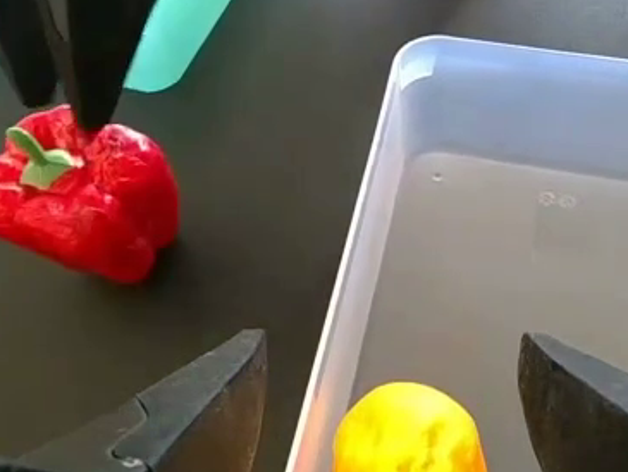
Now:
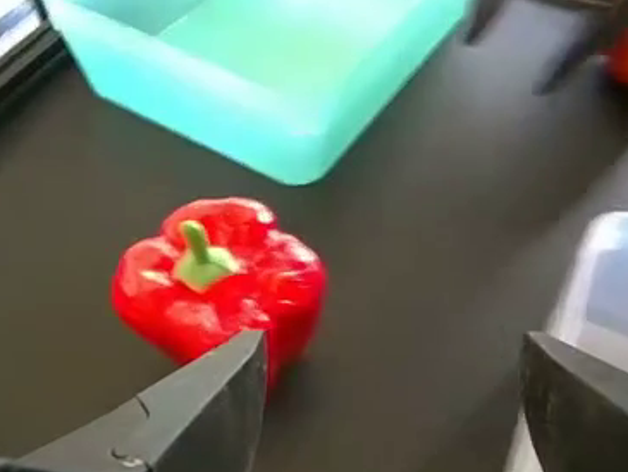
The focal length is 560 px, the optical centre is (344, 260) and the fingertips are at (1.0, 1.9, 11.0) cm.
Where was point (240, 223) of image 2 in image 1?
[73, 124]
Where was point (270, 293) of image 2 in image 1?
[109, 176]
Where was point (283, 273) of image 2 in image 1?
[115, 155]
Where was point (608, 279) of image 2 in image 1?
[432, 107]
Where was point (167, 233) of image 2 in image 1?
[11, 147]
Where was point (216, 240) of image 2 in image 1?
[53, 143]
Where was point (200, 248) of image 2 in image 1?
[36, 152]
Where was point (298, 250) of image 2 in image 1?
[129, 135]
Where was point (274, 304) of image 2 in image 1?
[114, 184]
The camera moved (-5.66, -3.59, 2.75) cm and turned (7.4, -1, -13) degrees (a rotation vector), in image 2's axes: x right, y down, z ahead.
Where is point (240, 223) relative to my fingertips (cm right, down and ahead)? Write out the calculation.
In image 1: (73, 124)
Lens distortion: small
Corrected for the turn = (73, 124) rotated by (-7.4, 1, 13) degrees = (121, 145)
Disparity in x = 121 - 240 = -119 px
Pixels from centre = 121 - 344 = -223 px
Depth = (focal length * move right - pixels from centre * move ahead) / disparity = (560 * (-5.66) - (-223) * 2.75) / (-119) = (-3169.6 - (-613.25)) / (-119) = -2556.35 / (-119) = 21.5 cm
Right of the camera = (x - centre x) * depth / focal length = (240 - 344) * 21.5 / 560 = -4.0 cm
Down from the camera = (y - centre y) * depth / focal length = (223 - 260) * 21.5 / 560 = -1.4 cm
Offset = (right, down, depth) - fingertips = (-4.0, -1.4, 21.5) - (1.0, 1.9, 11.0) = (-5.0, -3.3, 10.5) cm
If I closed now, would that point be between the fingertips? no
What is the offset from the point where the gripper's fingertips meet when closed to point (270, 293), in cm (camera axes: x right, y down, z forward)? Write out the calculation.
In image 1: (109, 176)
Lens distortion: small
Corrected for the turn = (109, 176) rotated by (-7.4, 1, 13) degrees = (140, 200)
Disparity in x = 140 - 270 = -130 px
Pixels from centre = 140 - 344 = -204 px
Depth = (focal length * move right - pixels from centre * move ahead) / disparity = (560 * (-5.66) - (-204) * 2.75) / (-130) = (-3169.6 - (-561)) / (-130) = -2608.6 / (-130) = 20.1 cm
Right of the camera = (x - centre x) * depth / focal length = (270 - 344) * 20.1 / 560 = -2.7 cm
Down from the camera = (y - centre y) * depth / focal length = (293 - 260) * 20.1 / 560 = 1.2 cm
Offset = (right, down, depth) - fingertips = (-2.7, 1.2, 20.1) - (1.0, 1.9, 11.0) = (-3.7, -0.7, 9.1) cm
If I closed now, would that point be between the fingertips? no
